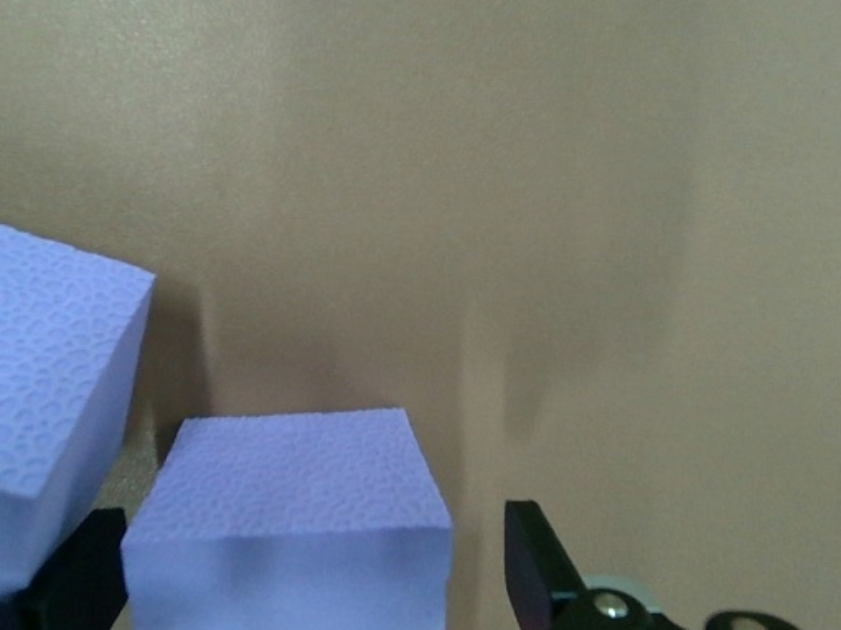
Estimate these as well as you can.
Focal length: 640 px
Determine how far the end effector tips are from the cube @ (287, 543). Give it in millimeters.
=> Approx. 52 millimeters.
